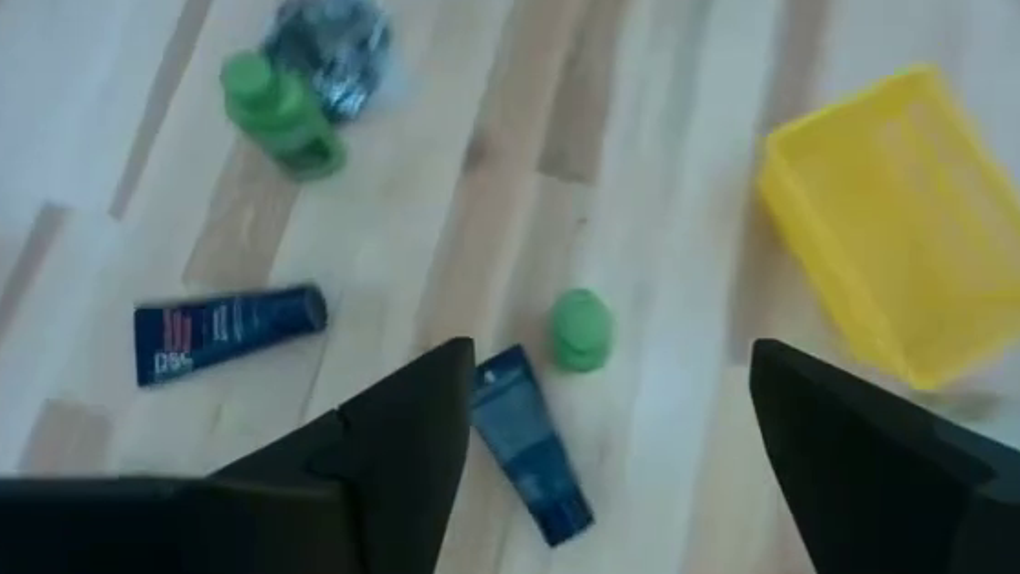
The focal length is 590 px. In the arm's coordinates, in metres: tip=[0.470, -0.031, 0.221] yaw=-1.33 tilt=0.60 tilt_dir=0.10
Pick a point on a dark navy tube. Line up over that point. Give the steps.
Dark navy tube: at (510, 415)
Where the gripper would land: (537, 391)
Error right in the picture ~ -0.014 m
Error up in the picture ~ -0.013 m
Picture right, in the arm's axes = (cos(yaw), sin(yaw)) = (cos(-1.33), sin(-1.33)) = (0.238, -0.971)
Picture up, in the arm's axes = (-sin(yaw), cos(yaw)) = (0.971, 0.238)
Move = error right * picture right + error up * picture up = -0.014 * (0.238, -0.971) + (-0.013) * (0.971, 0.238) = (-0.016, 0.011) m
New position = tip + move = (0.470, -0.031) + (-0.016, 0.011) = (0.454, -0.020) m
Length of the move = sqrt((-0.016)**2 + 0.011**2) = 0.019 m
Lined up before the move (within 0.02 m)? 0.019 < 0.02, so yes
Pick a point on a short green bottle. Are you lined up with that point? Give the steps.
Short green bottle: at (271, 103)
Where the gripper would land: (537, 391)
Error right in the picture ~ -0.128 m
Error up in the picture ~ 0.125 m
Picture right, in the arm's axes = (cos(yaw), sin(yaw)) = (cos(-1.33), sin(-1.33)) = (0.238, -0.971)
Picture up, in the arm's axes = (-sin(yaw), cos(yaw)) = (0.971, 0.238)
Move = error right * picture right + error up * picture up = -0.128 * (0.238, -0.971) + 0.125 * (0.971, 0.238) = (0.091, 0.154) m
New position = tip + move = (0.470, -0.031) + (0.091, 0.154) = (0.561, 0.123) m
Length of the move = sqrt(0.091**2 + 0.154**2) = 0.179 m
Lined up (within 0.02 m)? 0.179 >= 0.02, so no
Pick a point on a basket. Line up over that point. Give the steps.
Basket: at (936, 269)
Where the gripper would land: (537, 391)
Error right in the picture ~ 0.248 m
Error up in the picture ~ 0.075 m
Picture right, in the arm's axes = (cos(yaw), sin(yaw)) = (cos(-1.33), sin(-1.33)) = (0.238, -0.971)
Picture up, in the arm's axes = (-sin(yaw), cos(yaw)) = (0.971, 0.238)
Move = error right * picture right + error up * picture up = 0.248 * (0.238, -0.971) + 0.075 * (0.971, 0.238) = (0.132, -0.223) m
New position = tip + move = (0.470, -0.031) + (0.132, -0.223) = (0.602, -0.254) m
Length of the move = sqrt(0.132**2 + (-0.223)**2) = 0.259 m
Lined up before the move (within 0.02 m)? 0.259 >= 0.02, so no
